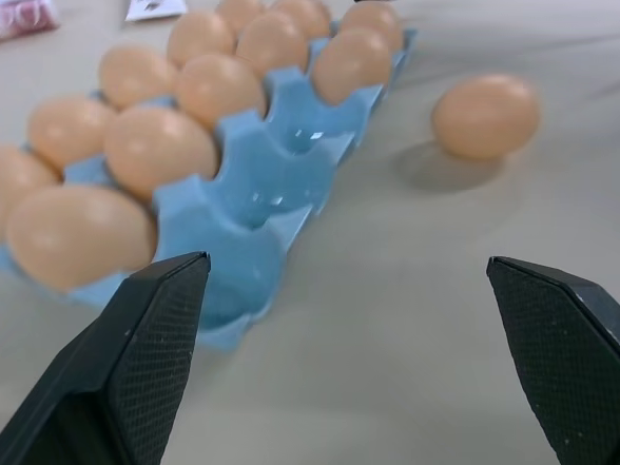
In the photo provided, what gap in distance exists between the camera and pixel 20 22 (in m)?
0.387

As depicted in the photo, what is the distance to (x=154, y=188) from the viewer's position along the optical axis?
14.9cm

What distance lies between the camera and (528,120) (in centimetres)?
18.3

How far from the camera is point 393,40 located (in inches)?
9.31

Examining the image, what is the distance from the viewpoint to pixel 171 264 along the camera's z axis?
8.9cm

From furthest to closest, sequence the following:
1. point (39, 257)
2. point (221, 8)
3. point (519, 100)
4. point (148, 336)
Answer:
point (221, 8) → point (519, 100) → point (39, 257) → point (148, 336)

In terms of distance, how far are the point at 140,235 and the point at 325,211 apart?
0.086 meters

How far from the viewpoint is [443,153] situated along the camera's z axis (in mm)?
216

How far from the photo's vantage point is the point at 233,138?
167 millimetres

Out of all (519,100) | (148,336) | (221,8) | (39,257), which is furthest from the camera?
(221,8)

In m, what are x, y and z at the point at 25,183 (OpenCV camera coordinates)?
(-0.103, -0.018, 0.152)

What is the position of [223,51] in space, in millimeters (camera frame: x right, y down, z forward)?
(-48, -100, 230)

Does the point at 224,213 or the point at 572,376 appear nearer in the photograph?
the point at 572,376

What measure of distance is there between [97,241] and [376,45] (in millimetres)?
155

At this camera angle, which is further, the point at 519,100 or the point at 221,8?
the point at 221,8

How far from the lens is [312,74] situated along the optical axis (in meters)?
0.213

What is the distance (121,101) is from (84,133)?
2.8 centimetres

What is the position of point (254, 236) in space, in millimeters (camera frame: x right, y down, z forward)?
(-19, 2, 148)

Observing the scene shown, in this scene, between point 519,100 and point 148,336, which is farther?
point 519,100

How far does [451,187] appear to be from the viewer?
0.646 ft

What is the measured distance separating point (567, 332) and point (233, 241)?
10.6 cm

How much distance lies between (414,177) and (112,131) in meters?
0.135

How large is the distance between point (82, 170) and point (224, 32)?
12.0 cm
